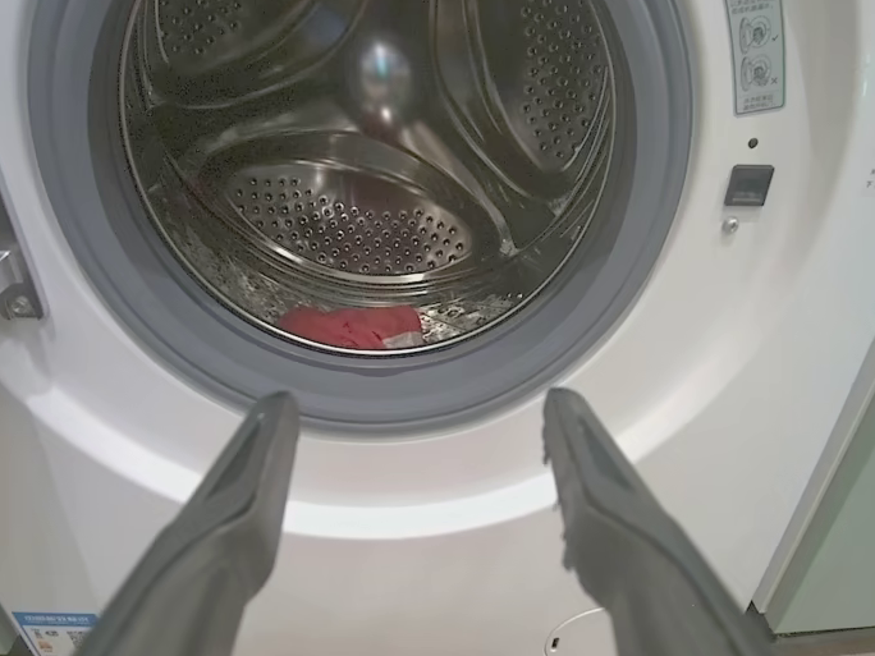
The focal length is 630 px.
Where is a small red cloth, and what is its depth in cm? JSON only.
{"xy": [375, 328], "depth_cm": 41.8}
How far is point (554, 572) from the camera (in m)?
0.480
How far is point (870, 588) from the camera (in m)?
0.522
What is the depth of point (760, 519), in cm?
45.6
